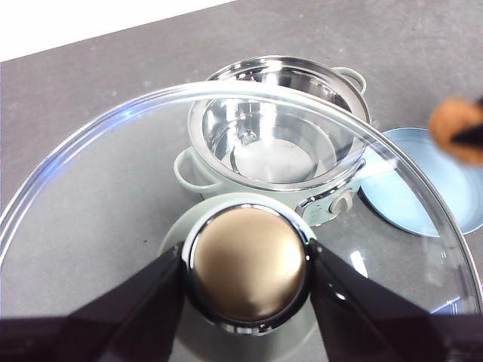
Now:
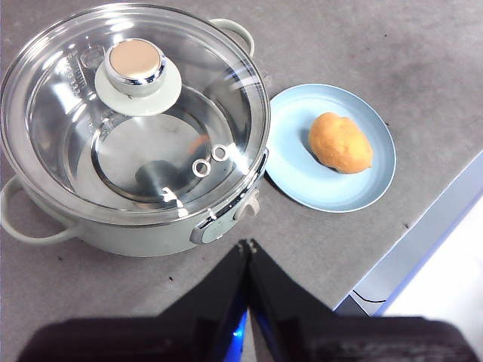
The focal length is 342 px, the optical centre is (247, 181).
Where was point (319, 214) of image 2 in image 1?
[408, 236]
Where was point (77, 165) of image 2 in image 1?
[221, 156]
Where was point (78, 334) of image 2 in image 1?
on the gripper
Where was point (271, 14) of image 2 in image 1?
[386, 76]
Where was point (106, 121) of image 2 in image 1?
[246, 134]
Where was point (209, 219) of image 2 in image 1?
[309, 199]
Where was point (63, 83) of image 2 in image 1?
[228, 102]
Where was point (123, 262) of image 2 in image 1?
hidden
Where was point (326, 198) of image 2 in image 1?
[417, 225]
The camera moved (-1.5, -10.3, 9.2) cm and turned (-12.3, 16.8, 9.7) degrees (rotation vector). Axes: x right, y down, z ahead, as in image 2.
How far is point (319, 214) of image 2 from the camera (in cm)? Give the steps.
Match in image 1: (408, 236)
Lens distortion: small
Without the rotation = (408, 236) rotated by (12.3, -16.8, -9.7) degrees = (298, 143)
Disparity in y = 143 - 214 = -71 px
Pixels from centre = 143 - 181 = -38 px
Depth = (focal length * move down - pixels from centre * move ahead) / disparity = (342 * (-10.3) - (-38) * 9.2) / (-71) = (-3522.6 - (-349.6)) / (-71) = -3173 / (-71) = 44.7 cm
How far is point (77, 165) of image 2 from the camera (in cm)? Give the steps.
Match in image 1: (221, 156)
Lens distortion: small
Without the rotation = (221, 156) rotated by (12.3, -16.8, -9.7) degrees = (100, 90)
Disparity in y = 90 - 165 = -75 px
Pixels from centre = 90 - 181 = -91 px
Depth = (focal length * move down - pixels from centre * move ahead) / disparity = (342 * (-10.3) - (-91) * 9.2) / (-75) = (-3522.6 - (-837.2)) / (-75) = -2685.4 / (-75) = 35.8 cm
